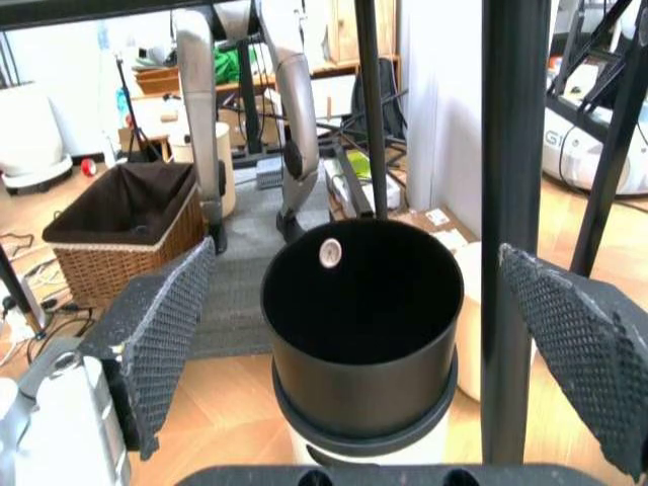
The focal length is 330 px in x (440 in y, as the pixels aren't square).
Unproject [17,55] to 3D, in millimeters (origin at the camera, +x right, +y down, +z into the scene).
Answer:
(-2072, -961, 2234)

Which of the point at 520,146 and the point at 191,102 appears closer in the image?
the point at 520,146

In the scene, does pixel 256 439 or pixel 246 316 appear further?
pixel 246 316

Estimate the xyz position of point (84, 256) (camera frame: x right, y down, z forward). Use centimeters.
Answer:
(-68.6, 3.1, 94.7)

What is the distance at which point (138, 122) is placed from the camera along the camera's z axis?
2162mm

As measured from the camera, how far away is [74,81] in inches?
91.22

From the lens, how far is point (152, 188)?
1278mm

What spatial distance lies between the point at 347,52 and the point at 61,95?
206.0 centimetres

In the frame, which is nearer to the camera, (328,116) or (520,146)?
(520,146)

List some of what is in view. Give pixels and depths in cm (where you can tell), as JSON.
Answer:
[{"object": "black leg", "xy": [516, 203], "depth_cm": 28.1}, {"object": "wicker basket", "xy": [122, 224]}]

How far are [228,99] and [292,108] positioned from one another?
134.4 centimetres

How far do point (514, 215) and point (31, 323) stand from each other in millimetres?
1497

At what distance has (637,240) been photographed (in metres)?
1.23

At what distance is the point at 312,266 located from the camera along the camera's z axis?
47.4 cm

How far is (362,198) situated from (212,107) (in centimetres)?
68.9

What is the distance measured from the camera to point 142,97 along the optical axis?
2109 millimetres

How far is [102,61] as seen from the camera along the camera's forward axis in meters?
2.28

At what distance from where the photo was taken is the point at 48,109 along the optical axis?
2196mm
